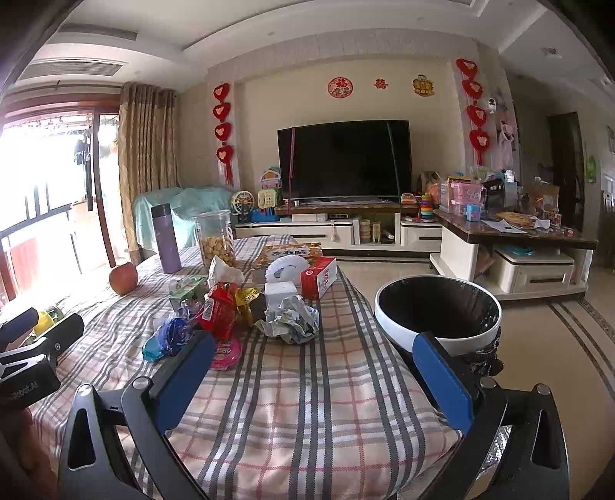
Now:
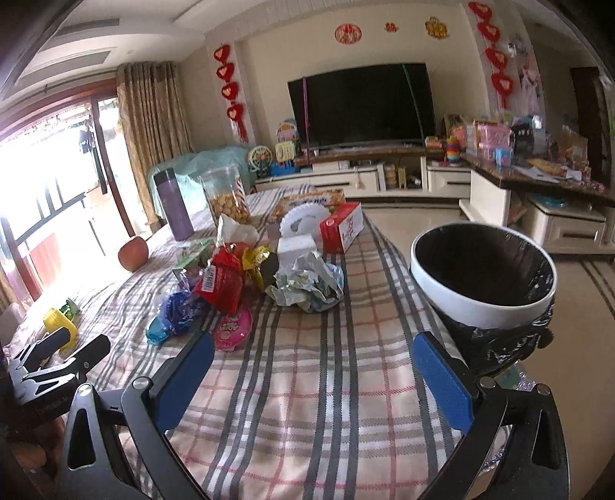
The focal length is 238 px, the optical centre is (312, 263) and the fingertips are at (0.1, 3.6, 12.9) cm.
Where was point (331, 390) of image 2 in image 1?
[309, 400]
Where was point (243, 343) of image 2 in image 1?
[235, 365]
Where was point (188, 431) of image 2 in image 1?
[186, 432]
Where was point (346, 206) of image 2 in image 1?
[323, 259]
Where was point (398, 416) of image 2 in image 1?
[362, 418]
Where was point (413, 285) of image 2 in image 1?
[375, 325]
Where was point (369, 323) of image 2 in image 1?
[338, 353]
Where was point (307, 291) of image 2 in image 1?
[291, 325]
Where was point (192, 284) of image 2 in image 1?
[192, 312]
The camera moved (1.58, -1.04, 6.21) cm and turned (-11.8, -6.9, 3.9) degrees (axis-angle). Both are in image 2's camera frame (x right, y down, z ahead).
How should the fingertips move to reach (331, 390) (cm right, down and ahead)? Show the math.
In image 1: (309, 400)
Lens distortion: too large to triangulate
Depth by eye ≈ 16.9 cm
Right of the camera ≈ 1.5 cm
Down from the camera ≈ 10.0 cm
Offset = (right, down, depth) − fingertips = (1.5, 10.0, 16.9) − (0.1, 3.6, 12.9) = (1.4, 6.4, 4.0) cm
If I closed now, would that point be between the fingertips? no
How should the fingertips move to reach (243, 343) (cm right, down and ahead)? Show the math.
In image 1: (235, 365)
Lens distortion: too large to triangulate
Depth by eye ≈ 23.1 cm
Right of the camera ≈ -7.2 cm
Down from the camera ≈ 8.4 cm
Offset = (right, down, depth) − fingertips = (-7.2, 8.4, 23.1) − (0.1, 3.6, 12.9) = (-7.3, 4.8, 10.2) cm
If I closed now, would that point be between the fingertips? no
